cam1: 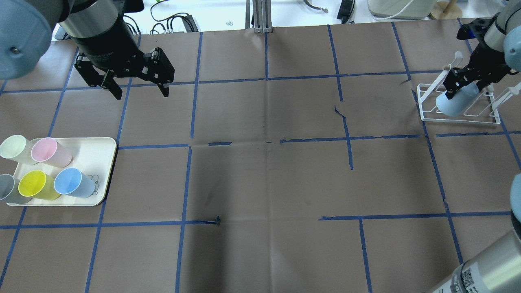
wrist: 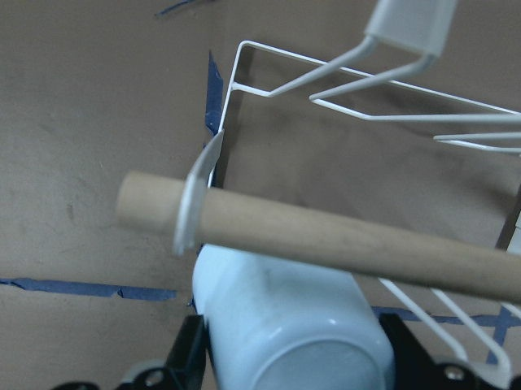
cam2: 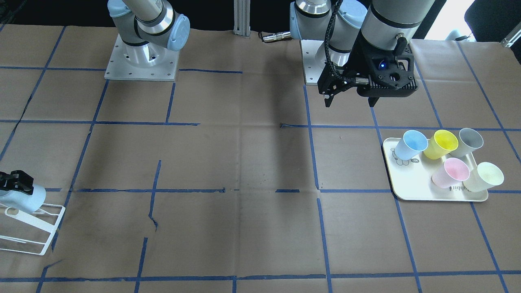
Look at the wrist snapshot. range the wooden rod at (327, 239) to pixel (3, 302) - 288 millimeters
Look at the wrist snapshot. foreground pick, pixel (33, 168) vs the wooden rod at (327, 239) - the wooden rod at (327, 239)
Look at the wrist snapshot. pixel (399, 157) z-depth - 261 millimeters
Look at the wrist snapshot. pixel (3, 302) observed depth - 274 millimeters
